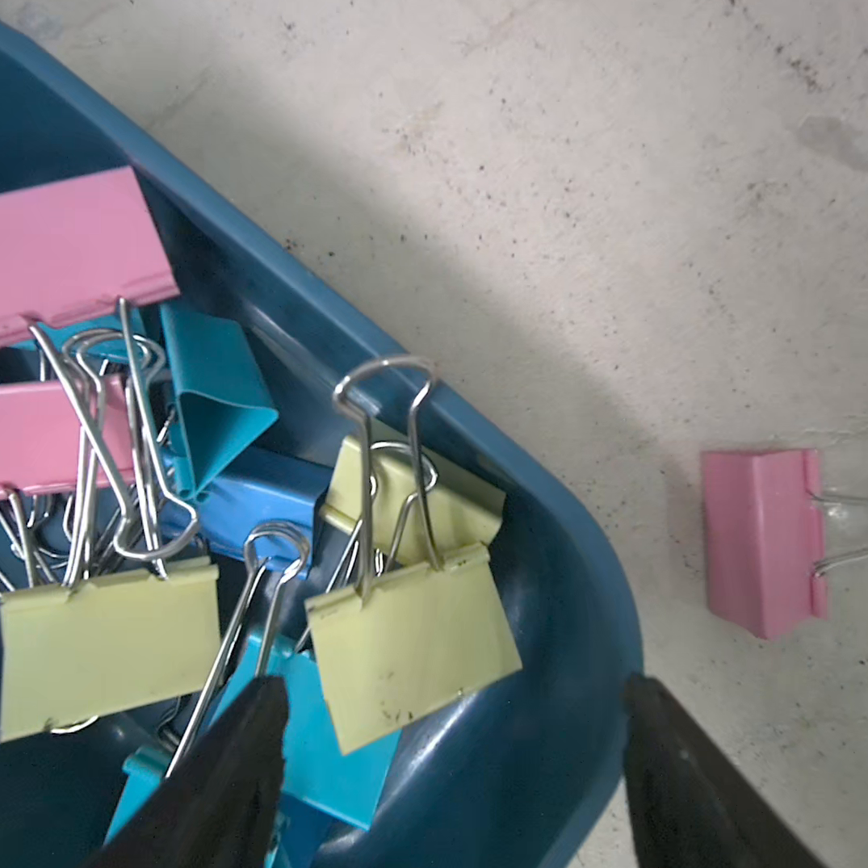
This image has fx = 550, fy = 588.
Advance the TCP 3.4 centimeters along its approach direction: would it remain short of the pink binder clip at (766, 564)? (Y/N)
Y
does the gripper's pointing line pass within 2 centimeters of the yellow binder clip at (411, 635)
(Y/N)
N
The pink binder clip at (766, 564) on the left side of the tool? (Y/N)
N
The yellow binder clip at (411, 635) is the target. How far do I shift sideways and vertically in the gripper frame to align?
Go 1.3 centimeters to the left and 3.0 centimeters down.
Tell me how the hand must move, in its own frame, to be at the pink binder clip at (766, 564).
In the end effector's own frame, reaching the pink binder clip at (766, 564) takes a move of 9.2 centimeters to the right, 2.4 centimeters down and 6.4 centimeters forward.
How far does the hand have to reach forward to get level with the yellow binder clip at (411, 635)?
Around 4.3 centimeters to go.
